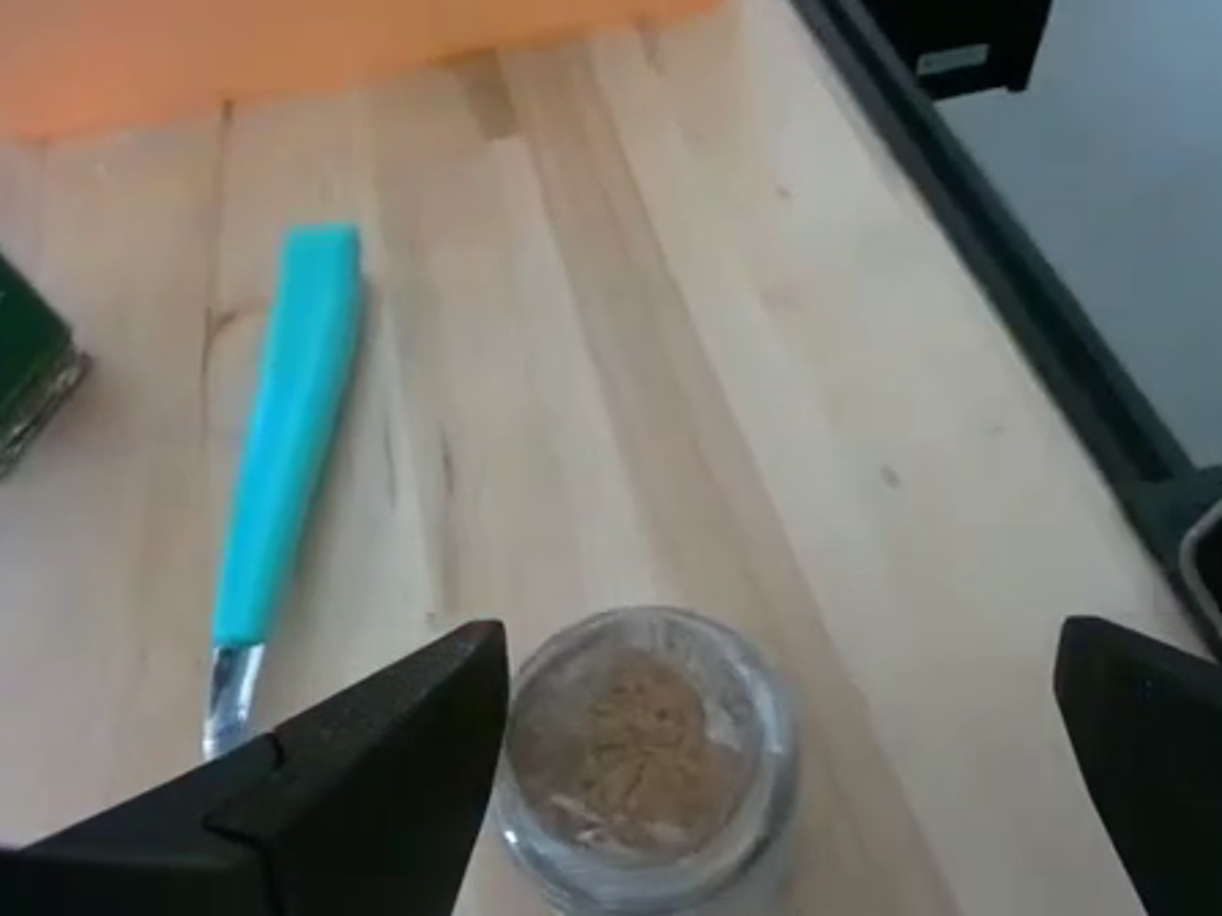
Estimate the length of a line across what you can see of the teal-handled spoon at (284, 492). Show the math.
Real size ≈ 1.5 cm
Edges: (236, 483), (314, 498)
Size in the image = √((314 - 236)² + (498 - 483)²) = 79 px
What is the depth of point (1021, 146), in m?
1.466
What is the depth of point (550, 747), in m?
0.105
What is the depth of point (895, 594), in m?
0.173
